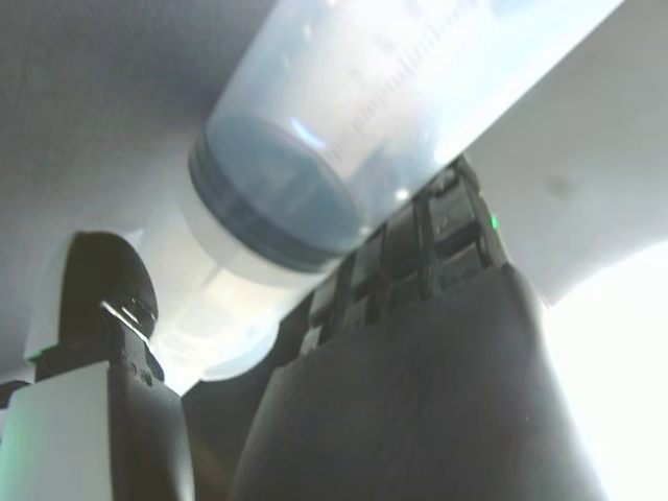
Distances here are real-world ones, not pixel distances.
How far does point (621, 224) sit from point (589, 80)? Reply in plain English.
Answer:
roughly 19.0 cm
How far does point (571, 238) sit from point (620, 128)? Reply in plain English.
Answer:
roughly 14.6 cm
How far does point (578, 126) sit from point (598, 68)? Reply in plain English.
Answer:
roughly 6.5 cm
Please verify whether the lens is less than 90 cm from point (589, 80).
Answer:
yes
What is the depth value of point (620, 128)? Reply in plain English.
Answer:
Roughly 40.1 cm.
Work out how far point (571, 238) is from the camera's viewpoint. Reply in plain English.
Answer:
That's 47.0 cm.
